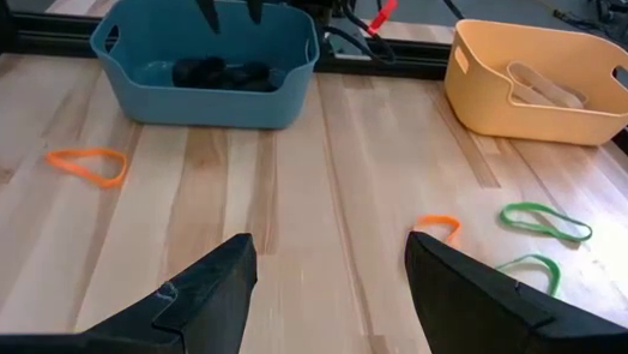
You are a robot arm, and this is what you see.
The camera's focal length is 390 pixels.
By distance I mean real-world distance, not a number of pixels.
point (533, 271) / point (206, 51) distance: 402 mm
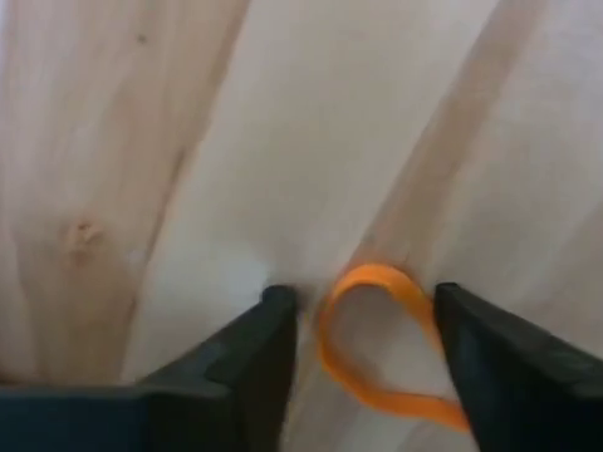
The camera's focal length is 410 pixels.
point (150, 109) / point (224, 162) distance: 18 mm
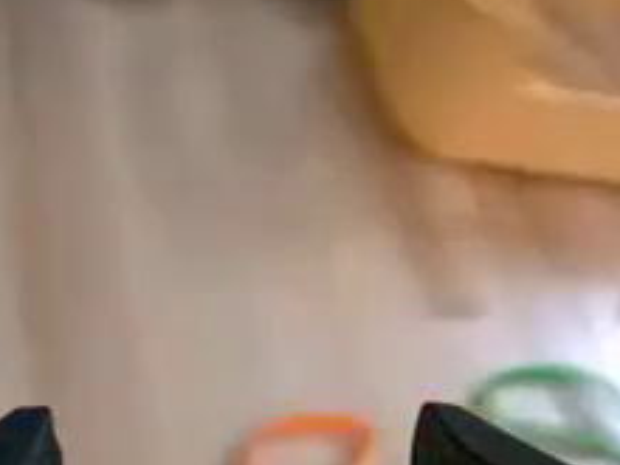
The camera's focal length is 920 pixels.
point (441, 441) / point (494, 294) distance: 265 mm
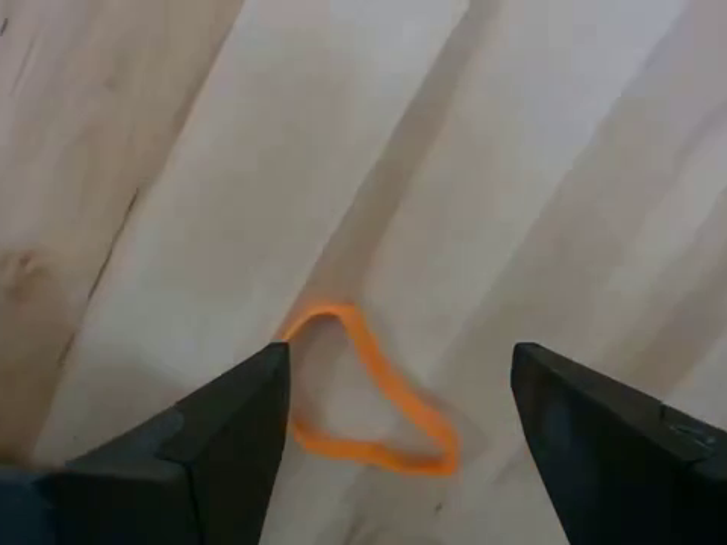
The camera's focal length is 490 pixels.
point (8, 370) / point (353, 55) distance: 120 mm
